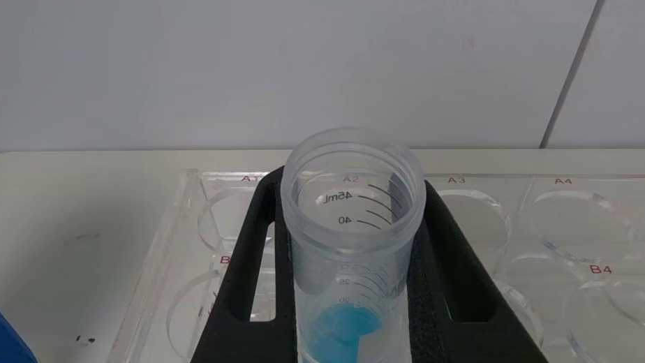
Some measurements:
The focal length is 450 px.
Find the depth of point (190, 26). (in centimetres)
Estimated at 23.2 cm.
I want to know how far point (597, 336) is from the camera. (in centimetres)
It's about 16.1 cm away.
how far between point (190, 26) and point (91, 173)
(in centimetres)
About 12.2 cm.
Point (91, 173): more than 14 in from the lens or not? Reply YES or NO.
NO
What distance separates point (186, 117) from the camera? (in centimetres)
It's about 27.5 cm away.
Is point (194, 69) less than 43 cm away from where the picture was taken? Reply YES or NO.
YES
